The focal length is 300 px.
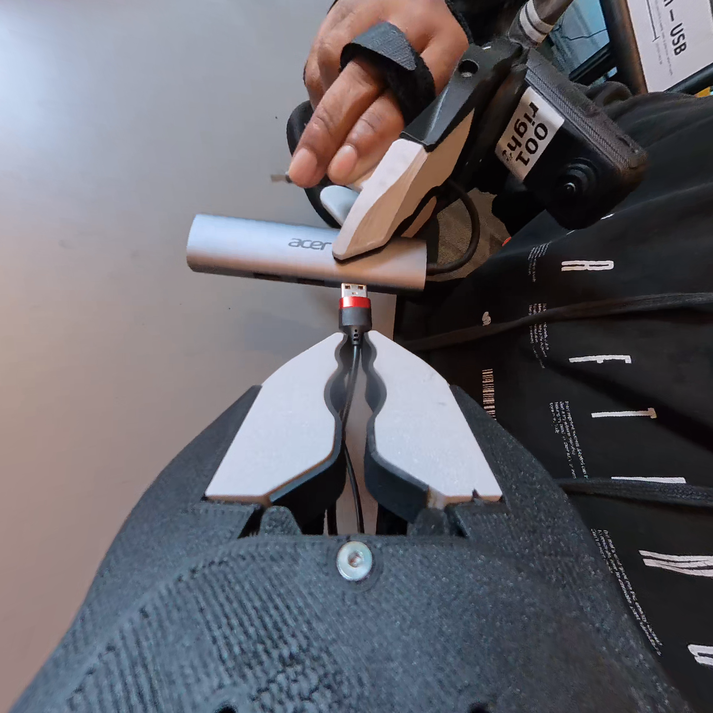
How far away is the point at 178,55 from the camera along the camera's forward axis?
0.748ft

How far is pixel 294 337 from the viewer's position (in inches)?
9.88

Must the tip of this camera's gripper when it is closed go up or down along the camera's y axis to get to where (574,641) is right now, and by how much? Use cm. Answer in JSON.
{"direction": "down", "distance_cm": 4.9}

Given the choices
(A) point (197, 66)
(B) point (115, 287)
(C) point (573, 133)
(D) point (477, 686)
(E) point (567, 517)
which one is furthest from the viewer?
(A) point (197, 66)

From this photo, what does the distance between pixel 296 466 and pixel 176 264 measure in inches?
7.83

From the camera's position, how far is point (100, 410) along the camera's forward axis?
17.5 cm

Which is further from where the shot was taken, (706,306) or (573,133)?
(706,306)

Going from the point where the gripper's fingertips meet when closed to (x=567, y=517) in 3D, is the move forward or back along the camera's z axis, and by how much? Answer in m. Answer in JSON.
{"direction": "back", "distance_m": 0.084}

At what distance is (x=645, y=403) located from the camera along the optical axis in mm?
203

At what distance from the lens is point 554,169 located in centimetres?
17.6

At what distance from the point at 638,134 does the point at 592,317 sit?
0.17m

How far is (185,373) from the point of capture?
202mm

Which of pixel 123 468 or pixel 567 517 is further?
pixel 123 468

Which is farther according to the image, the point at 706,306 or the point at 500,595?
the point at 706,306

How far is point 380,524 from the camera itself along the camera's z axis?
27.7cm

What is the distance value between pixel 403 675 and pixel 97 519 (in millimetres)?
205

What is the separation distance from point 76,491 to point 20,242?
0.14m

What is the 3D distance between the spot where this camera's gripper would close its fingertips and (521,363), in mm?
179

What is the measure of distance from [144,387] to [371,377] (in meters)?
0.17

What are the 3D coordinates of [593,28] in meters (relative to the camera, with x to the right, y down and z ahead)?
(2.018, -2.791, 2.542)

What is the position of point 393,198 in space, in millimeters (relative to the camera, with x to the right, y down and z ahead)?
(15, -67, 126)

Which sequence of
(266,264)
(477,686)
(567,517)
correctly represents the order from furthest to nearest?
(266,264), (567,517), (477,686)

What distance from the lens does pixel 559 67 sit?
6.798 ft

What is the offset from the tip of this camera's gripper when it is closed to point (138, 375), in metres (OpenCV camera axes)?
(-0.136, 0.021, 0.043)

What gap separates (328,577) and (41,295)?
221mm

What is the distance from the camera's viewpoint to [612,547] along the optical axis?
193mm

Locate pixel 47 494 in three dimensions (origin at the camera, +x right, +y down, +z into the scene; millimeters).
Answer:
(-163, 73, 158)
